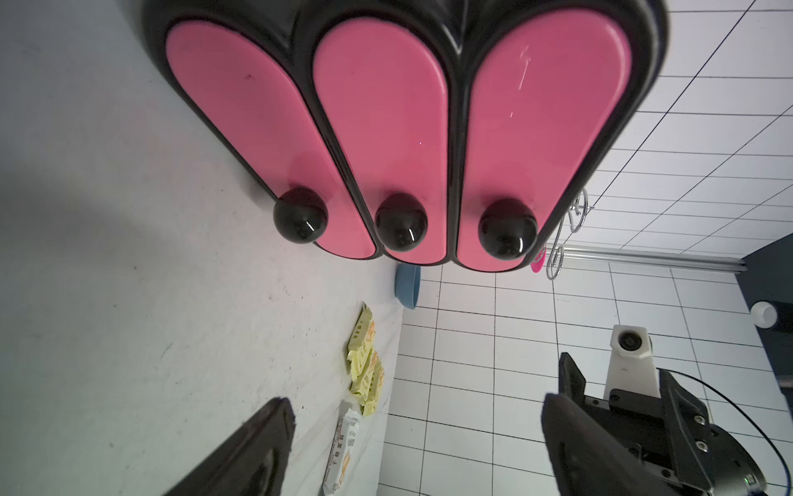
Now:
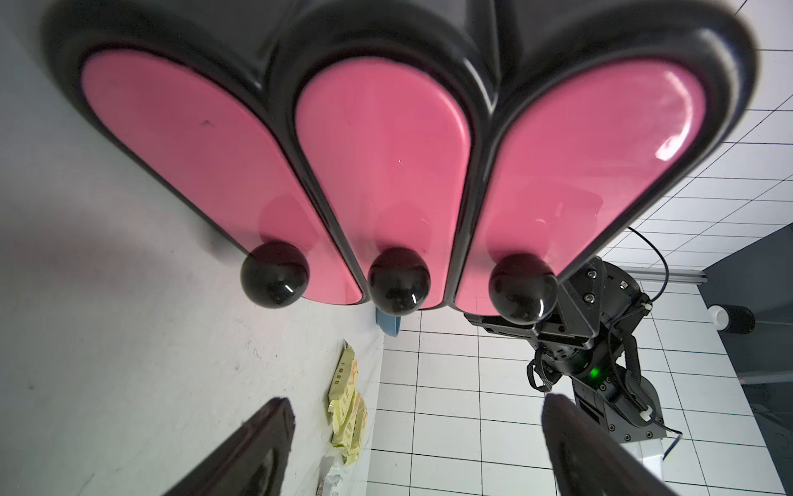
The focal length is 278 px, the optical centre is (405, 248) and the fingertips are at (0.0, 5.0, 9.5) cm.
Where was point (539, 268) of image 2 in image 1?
[521, 211]
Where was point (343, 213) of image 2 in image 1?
[354, 161]
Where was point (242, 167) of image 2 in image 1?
[272, 113]
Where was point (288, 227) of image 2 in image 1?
[311, 176]
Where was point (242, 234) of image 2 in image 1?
[274, 182]
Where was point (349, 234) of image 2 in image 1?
[361, 182]
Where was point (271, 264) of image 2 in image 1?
[297, 205]
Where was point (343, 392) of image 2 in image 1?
[360, 345]
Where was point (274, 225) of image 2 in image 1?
[300, 174]
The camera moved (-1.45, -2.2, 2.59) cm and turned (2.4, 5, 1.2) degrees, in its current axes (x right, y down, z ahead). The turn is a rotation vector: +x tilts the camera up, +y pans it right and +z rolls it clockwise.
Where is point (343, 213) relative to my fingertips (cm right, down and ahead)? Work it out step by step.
In image 1: (354, 161)
Lens distortion: small, but non-square pixels can throw off triangulation
Estimated depth ≈ 9.7 cm
Right of the camera = (x - centre x) * depth / focal length = (343 - 405) * 9.7 / 278 = -2.2 cm
Down from the camera = (y - centre y) * depth / focal length = (213 - 248) * 9.7 / 278 = -1.2 cm
Offset = (right, down, depth) - fingertips = (-2.2, -1.2, 9.7) - (0.0, 5.0, 9.5) = (-2.2, -6.2, 0.2) cm
Would the fingertips close on that exact spot? no
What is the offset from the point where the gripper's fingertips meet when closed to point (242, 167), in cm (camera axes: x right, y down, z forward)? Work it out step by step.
In image 1: (272, 113)
Lens distortion: small, but non-square pixels can throw off triangulation
Estimated depth ≈ 8.1 cm
Right of the camera ≈ -4.8 cm
Down from the camera ≈ -2.2 cm
Offset = (right, down, depth) - fingertips = (-4.8, -2.2, 8.1) - (0.0, 5.0, 9.5) = (-4.8, -7.2, -1.4) cm
Would the fingertips close on that exact spot? no
